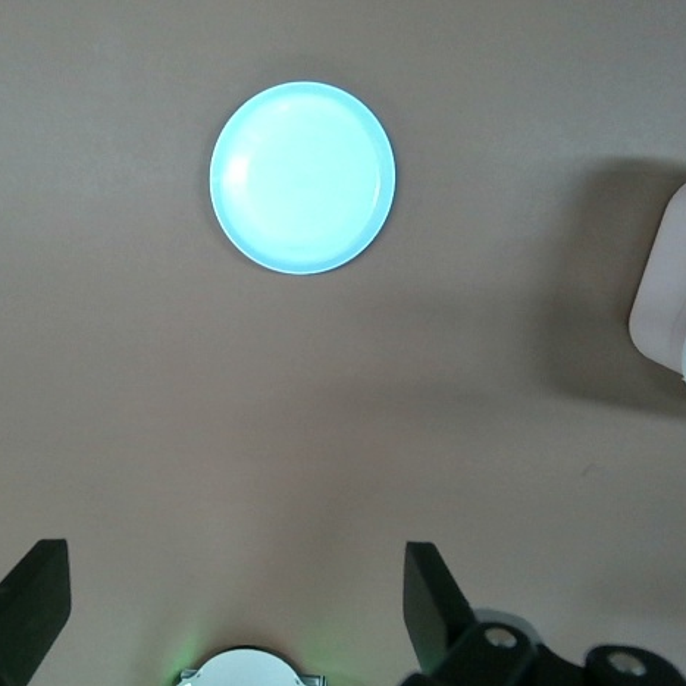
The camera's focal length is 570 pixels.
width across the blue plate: 18 centimetres.
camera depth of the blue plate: 58 centimetres.
